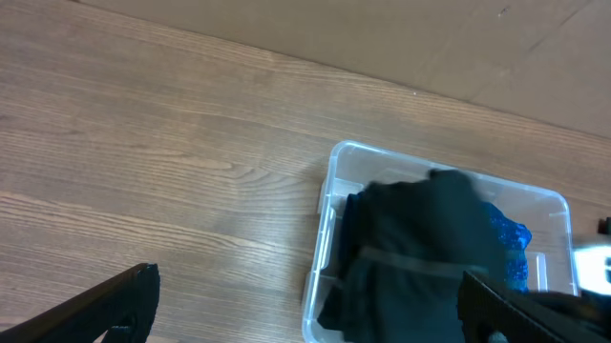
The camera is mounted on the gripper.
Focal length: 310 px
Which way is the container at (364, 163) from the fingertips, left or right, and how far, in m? About 0.087 m to the right, I think.
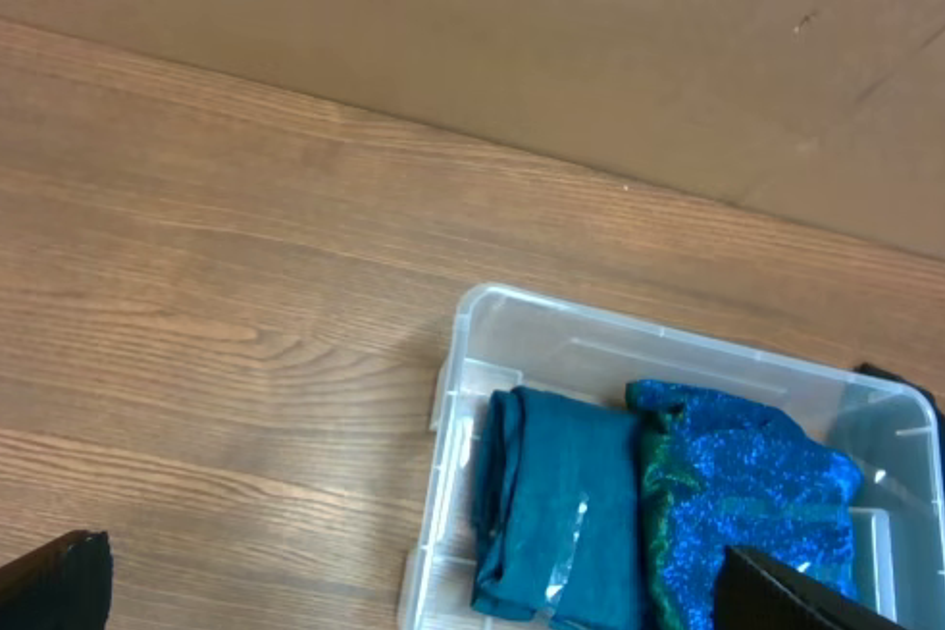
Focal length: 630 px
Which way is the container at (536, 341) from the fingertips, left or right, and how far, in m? About 0.100 m to the right, I think.
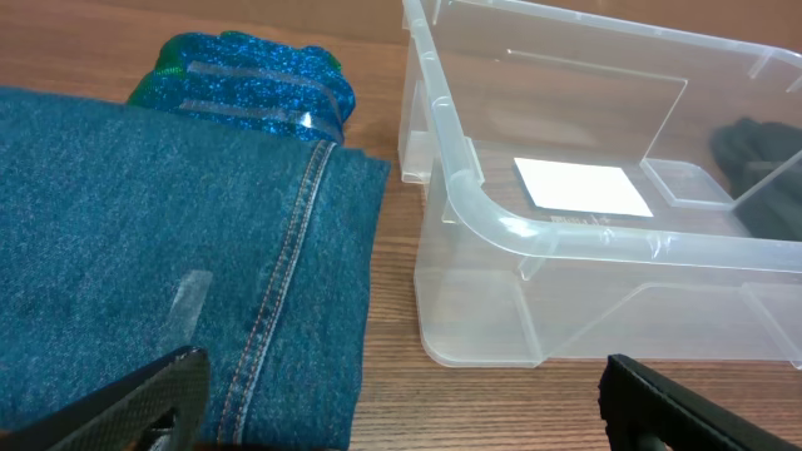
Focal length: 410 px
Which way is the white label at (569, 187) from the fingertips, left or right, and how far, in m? About 0.158 m to the right, I think.
